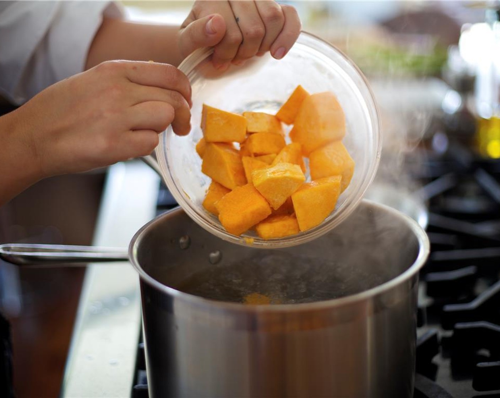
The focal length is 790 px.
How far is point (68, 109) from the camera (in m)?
0.53
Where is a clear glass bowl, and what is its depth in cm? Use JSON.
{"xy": [269, 98], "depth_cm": 67.9}
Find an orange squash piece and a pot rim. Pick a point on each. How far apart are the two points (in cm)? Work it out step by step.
Orange squash piece: at (318, 122), depth ≈ 60.3 cm
Pot rim: at (288, 307), depth ≈ 45.0 cm
Difference in the image plane ≈ 12.4 cm
Depth difference = 60.3 − 45.0 = 15.3 cm
Total distance = √(difference in the image plane² + depth difference²) = √(12.4² + 15.3²) = 19.7 cm
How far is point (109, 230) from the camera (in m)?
0.84
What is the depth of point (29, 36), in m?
0.76
